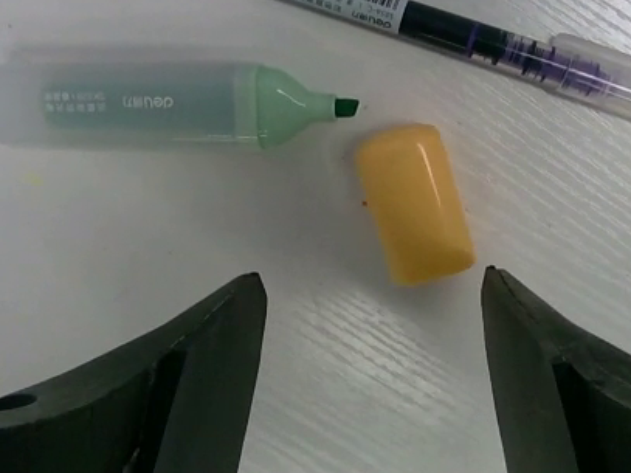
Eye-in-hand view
- TCP to the orange cap along tool axis: 2.8 cm
